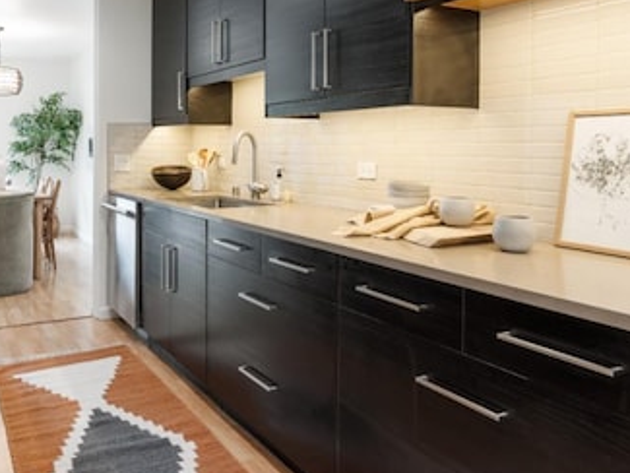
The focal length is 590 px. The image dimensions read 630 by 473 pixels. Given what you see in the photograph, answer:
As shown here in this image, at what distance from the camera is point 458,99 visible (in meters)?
2.22

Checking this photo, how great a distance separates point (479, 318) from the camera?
1492 millimetres

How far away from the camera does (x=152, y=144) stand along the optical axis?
410cm

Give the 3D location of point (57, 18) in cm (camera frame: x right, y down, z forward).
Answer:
(-252, -214, 535)

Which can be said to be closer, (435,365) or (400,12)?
(435,365)

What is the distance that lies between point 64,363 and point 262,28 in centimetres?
210

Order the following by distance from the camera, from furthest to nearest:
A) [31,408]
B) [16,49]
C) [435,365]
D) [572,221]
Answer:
[16,49] → [31,408] → [572,221] → [435,365]

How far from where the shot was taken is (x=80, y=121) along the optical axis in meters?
7.44

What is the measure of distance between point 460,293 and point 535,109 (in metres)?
0.88

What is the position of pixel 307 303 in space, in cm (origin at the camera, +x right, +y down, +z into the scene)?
(-4, 22, 208)

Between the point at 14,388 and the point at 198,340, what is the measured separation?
0.96m

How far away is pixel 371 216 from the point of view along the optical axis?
2183 mm

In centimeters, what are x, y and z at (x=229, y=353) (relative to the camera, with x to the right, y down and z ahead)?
(-38, 51, 261)

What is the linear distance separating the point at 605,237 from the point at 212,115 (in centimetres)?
253

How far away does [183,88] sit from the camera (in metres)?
3.68

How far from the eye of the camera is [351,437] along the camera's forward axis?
1.92 metres

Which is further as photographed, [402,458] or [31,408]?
[31,408]

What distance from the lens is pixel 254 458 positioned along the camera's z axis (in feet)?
7.81

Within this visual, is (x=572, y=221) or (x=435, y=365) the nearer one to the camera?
(x=435, y=365)

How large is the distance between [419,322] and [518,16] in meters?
1.16

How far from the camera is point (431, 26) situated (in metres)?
2.12

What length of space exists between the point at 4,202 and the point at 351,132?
3.07 meters

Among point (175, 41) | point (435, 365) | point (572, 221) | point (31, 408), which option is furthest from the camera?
point (175, 41)
